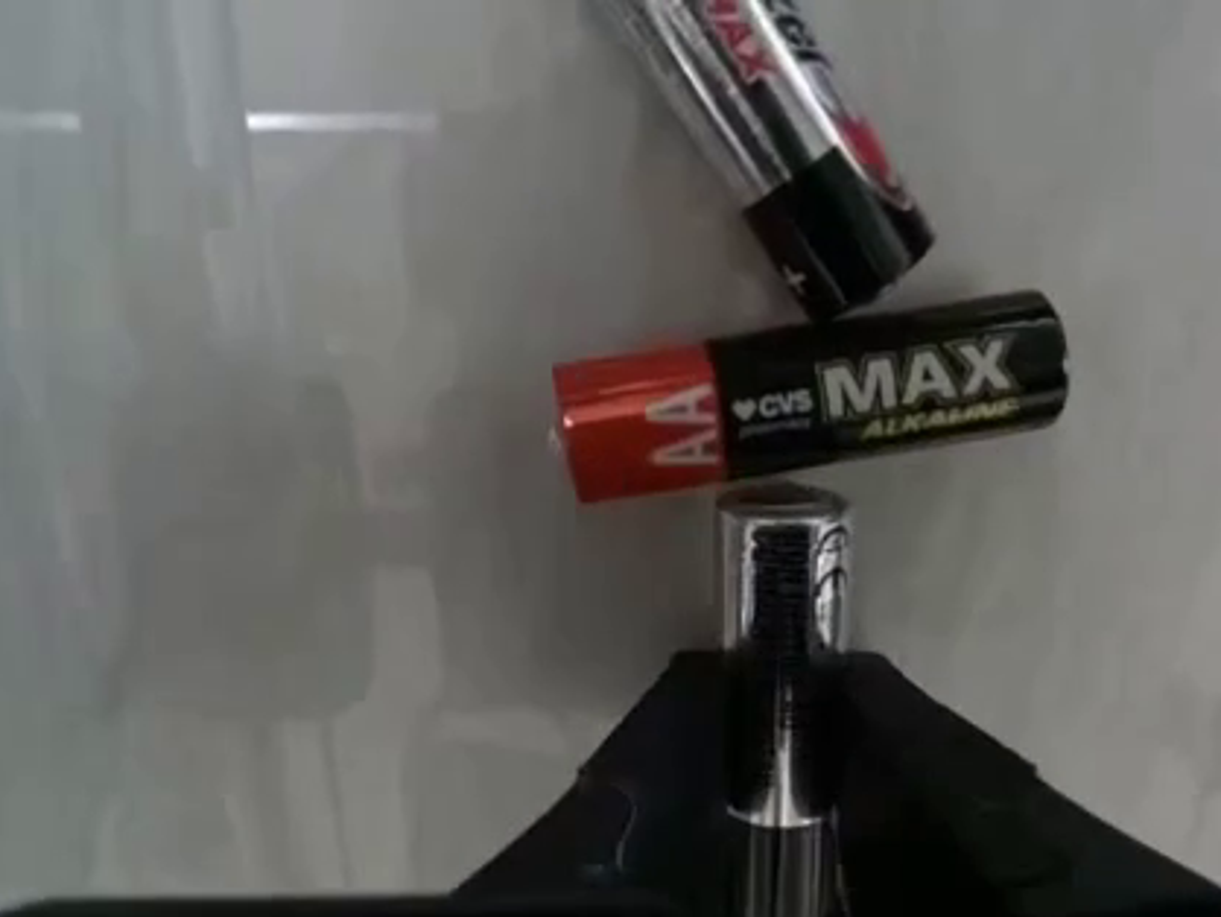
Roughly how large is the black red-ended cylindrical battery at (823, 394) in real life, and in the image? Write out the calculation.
Real size ≈ 4.8 cm
Edge pixels: (562, 436), (1064, 356)
Apparent size = sqrt((1064 - 562)^2 + (436 - 356)^2) = 508 px
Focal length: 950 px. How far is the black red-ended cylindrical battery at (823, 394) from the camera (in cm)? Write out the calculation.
Distance = focal length * real size / apparent size = 950 * 4.8 / 508 = 9.0 cm
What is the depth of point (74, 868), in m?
0.107
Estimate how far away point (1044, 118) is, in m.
0.093
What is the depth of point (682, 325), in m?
0.095
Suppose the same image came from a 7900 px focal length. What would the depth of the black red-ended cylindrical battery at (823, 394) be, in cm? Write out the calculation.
Distance = focal length * real size / apparent size = 7900 * 4.8 / 508 = 74.6 cm
